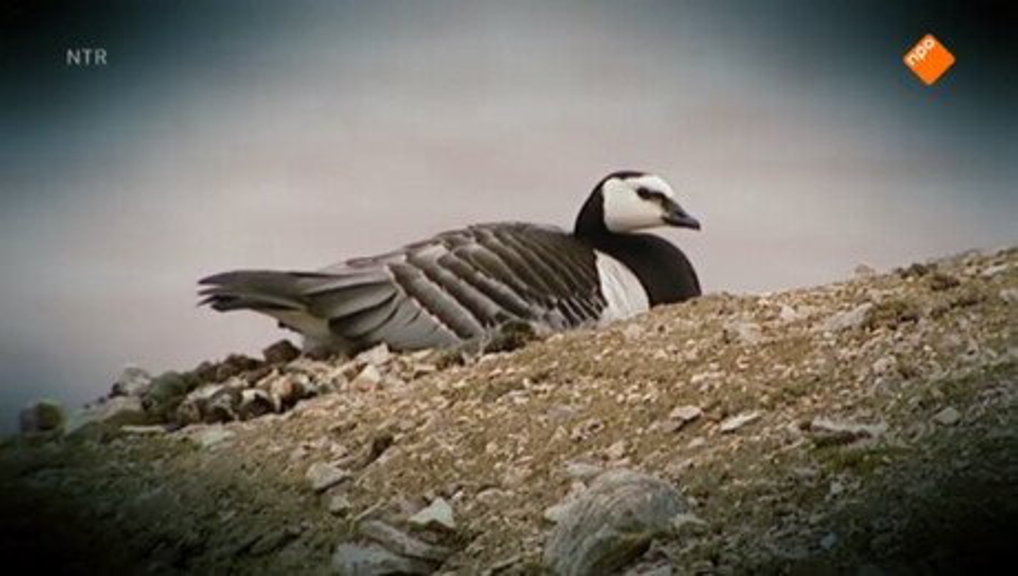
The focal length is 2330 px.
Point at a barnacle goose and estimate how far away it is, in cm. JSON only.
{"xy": [483, 278], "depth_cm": 258.5}
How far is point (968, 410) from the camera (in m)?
2.077
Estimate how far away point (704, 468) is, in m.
2.080
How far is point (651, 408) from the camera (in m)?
2.171
